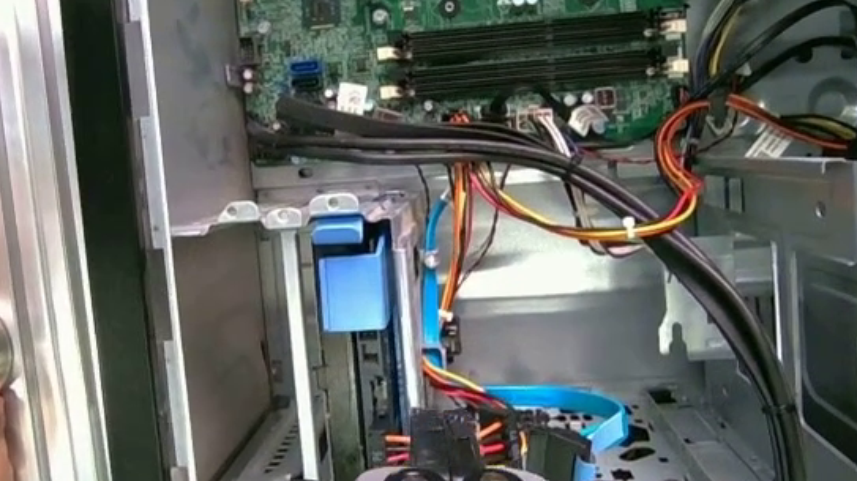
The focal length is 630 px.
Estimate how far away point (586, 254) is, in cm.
36.2
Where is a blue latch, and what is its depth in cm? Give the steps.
Position in the image: (349, 245)
Edge pixels: (348, 217), (357, 330)
Size in the image = √((357 - 348)² + (330 - 217)²) = 113 px
Real size ≈ 4.0 cm
Distance from the camera = focal length · real size / size in the image = 630 · 4.0 / 113 = 22.3 cm
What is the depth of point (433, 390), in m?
0.275
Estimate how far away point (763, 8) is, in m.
0.333
